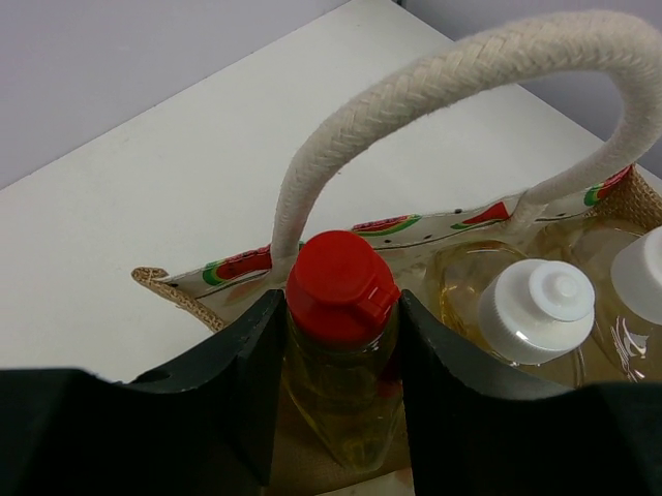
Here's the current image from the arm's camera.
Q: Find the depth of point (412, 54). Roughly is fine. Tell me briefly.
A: 0.44 m from the camera.
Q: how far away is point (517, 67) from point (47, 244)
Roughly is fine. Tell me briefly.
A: Straight line: 0.38 m.
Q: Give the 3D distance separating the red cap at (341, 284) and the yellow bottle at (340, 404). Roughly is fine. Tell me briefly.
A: Around 0.06 m, point to point.
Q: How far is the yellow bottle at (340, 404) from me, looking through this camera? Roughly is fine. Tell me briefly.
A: Depth: 0.14 m.
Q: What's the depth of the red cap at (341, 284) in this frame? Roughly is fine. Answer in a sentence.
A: The depth is 0.11 m.
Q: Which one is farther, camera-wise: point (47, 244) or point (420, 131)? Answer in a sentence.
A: It's point (420, 131).
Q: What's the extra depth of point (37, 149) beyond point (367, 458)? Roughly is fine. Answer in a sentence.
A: Point (37, 149) is 0.18 m farther back.
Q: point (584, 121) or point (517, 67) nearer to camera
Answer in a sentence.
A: It looks like point (517, 67) is nearer.
